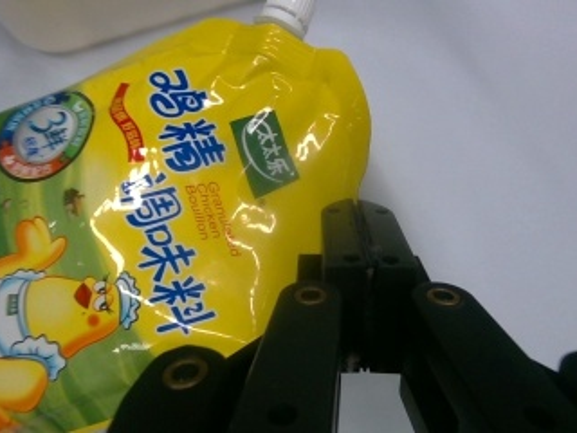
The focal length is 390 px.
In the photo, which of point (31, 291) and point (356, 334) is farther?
point (31, 291)

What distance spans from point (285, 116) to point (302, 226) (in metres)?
0.042

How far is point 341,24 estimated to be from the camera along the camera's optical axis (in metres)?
0.254

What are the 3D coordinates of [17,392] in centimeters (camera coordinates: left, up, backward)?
(9.3, -6.0, -14.1)

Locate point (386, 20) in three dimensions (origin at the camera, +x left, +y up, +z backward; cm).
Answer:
(-6.7, 13.3, -26.1)

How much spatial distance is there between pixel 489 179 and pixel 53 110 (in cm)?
23.0

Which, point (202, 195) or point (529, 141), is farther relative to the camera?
point (529, 141)

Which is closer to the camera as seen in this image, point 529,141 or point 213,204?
point 213,204

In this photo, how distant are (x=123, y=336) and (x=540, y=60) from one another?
0.315m

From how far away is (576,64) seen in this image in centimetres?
27.6

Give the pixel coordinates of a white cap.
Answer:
(289,13)

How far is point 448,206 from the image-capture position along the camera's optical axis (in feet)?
0.731

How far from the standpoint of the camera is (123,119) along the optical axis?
15.5 centimetres

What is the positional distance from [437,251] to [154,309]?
0.490 ft

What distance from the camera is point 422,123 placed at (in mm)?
239

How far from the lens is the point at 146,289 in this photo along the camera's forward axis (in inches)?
5.51

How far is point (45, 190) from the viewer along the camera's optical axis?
15.2 cm

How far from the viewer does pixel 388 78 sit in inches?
9.68
